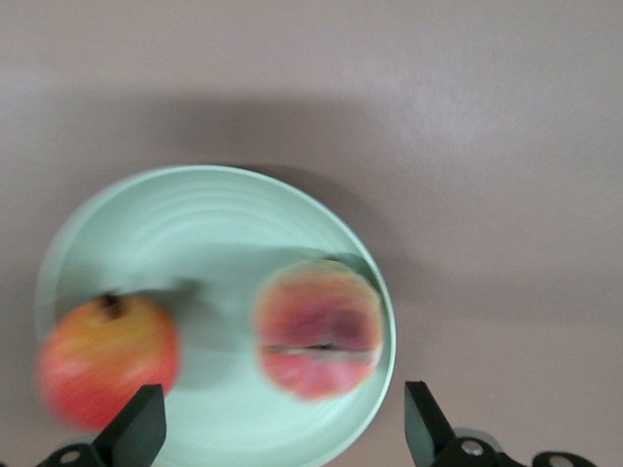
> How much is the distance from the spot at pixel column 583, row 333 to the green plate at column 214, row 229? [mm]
262 mm
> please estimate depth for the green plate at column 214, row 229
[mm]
270 mm
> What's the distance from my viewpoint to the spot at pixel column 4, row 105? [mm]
262 mm
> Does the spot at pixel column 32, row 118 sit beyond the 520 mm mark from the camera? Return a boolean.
false
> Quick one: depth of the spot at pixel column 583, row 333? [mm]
276 mm
